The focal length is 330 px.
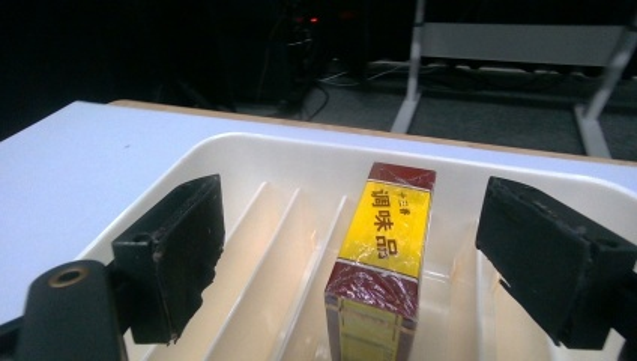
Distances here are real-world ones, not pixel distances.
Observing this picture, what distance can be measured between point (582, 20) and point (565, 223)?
1.933 metres

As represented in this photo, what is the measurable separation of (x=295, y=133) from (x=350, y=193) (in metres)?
0.191

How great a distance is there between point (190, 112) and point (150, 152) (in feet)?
0.343

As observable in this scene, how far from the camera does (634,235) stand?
0.142 m

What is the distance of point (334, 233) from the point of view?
0.181 m

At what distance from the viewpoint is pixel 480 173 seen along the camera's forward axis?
0.170 metres

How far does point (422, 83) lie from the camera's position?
182.9cm

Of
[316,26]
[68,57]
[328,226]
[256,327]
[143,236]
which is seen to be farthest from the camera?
[316,26]

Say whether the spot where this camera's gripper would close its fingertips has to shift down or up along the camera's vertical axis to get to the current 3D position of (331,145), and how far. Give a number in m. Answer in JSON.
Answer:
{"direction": "up", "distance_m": 0.027}

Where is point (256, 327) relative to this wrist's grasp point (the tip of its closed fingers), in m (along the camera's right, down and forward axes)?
(-0.038, 0.064, 0.043)

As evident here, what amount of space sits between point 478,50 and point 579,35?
1.203ft

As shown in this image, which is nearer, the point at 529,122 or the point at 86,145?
the point at 86,145

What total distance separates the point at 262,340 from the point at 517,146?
1.532 metres

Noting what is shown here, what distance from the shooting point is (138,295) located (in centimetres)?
6.4

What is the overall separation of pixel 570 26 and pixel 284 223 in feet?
5.437

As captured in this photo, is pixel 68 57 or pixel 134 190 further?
pixel 68 57

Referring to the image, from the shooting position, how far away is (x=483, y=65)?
1.893m

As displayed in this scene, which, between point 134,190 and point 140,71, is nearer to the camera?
point 134,190

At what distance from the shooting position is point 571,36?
1328mm

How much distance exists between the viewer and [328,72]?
2048 millimetres

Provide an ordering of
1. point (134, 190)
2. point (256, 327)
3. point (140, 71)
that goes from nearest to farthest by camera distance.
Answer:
point (256, 327), point (134, 190), point (140, 71)

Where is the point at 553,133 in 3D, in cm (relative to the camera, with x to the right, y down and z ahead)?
(104.4, -20.8, 143.5)

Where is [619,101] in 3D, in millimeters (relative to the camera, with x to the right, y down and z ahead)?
(1498, -389, 1611)

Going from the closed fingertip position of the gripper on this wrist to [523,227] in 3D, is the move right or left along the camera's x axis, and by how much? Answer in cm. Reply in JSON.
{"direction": "right", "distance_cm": 4.0}

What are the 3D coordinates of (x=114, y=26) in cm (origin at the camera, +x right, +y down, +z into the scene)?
(-76.8, -58.1, 122.6)

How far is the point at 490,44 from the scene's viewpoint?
145.4 cm

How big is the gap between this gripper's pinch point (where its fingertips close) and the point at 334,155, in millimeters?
83
